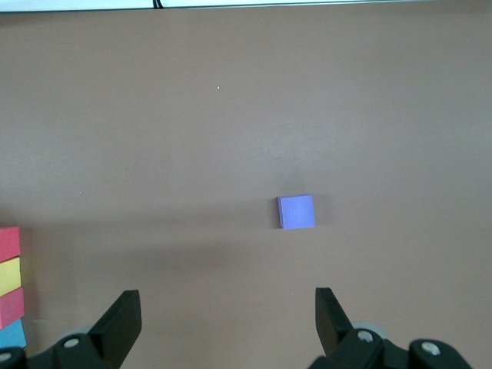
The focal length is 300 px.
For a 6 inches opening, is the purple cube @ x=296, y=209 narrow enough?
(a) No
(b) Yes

b

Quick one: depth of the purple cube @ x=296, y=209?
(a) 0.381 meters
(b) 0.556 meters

b

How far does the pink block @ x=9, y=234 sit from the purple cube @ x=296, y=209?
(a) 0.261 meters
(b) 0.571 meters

b

